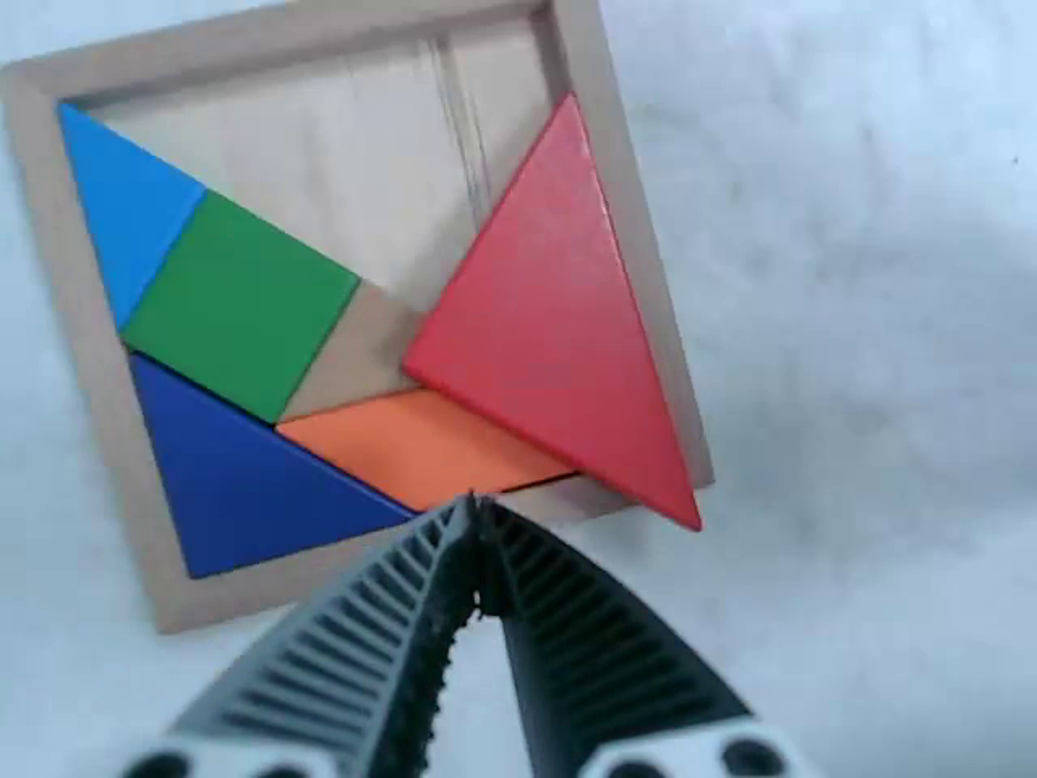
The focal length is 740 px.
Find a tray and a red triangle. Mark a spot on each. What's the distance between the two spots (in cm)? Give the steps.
Tray: pixel (99, 407), depth ~ 15.2 cm
Red triangle: pixel (551, 339), depth ~ 15.3 cm
Gap in the image plane ~ 9.4 cm
Depth gap = 15.3 - 15.2 = 0.1 cm
Distance = sqrt(gap in the image plane**2 + depth gap**2) = sqrt(9.4**2 + 0.1**2) = 9.4 cm
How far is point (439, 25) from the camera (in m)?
0.15
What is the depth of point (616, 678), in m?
0.09
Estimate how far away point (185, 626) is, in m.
0.16
